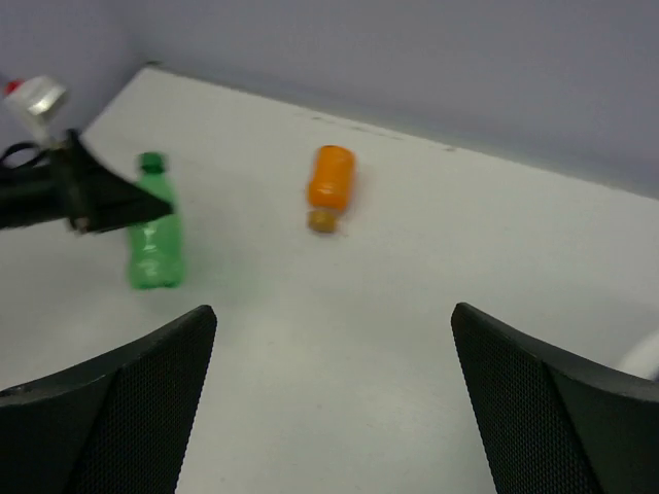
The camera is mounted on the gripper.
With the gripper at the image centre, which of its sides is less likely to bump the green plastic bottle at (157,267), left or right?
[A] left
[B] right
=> [B] right
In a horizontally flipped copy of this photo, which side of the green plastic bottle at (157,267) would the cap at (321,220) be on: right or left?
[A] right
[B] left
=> [B] left
